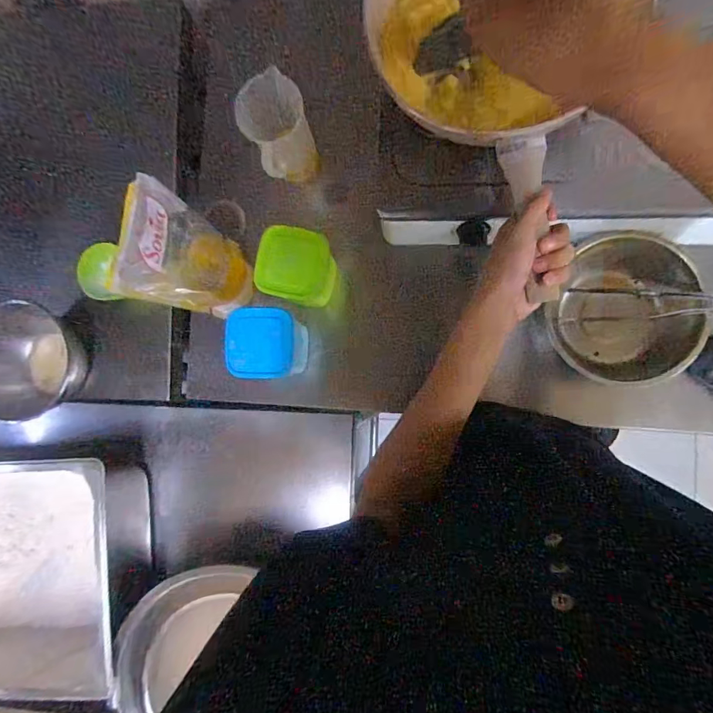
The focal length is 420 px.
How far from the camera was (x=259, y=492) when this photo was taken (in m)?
0.78

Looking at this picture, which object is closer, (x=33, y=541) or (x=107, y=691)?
(x=107, y=691)

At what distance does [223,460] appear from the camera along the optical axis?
0.77m

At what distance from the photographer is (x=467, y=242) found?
61.1cm

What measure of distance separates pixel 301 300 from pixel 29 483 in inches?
24.23

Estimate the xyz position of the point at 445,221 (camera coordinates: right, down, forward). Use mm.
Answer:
(132, -195, 613)

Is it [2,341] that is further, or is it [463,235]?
[2,341]

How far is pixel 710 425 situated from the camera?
0.58 metres

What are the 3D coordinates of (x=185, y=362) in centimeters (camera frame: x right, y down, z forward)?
(-29.0, 1.2, 74.3)

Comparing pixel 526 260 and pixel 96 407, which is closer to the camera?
pixel 526 260

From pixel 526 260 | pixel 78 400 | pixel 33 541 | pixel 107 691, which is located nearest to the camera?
pixel 526 260

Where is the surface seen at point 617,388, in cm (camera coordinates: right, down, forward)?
(39.9, 4.9, 61.3)

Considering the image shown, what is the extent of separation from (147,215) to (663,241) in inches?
25.99

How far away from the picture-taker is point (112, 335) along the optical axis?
2.408 ft

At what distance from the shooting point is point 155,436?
0.74 m

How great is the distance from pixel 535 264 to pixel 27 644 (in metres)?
1.01

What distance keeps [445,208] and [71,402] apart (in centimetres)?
66.2

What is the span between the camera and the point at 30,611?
754mm

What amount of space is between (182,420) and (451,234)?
0.55 m

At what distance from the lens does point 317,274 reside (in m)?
0.66

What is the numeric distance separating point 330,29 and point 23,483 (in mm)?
927

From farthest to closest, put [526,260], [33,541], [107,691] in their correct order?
[33,541] > [107,691] > [526,260]

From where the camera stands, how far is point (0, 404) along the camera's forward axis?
0.70 meters
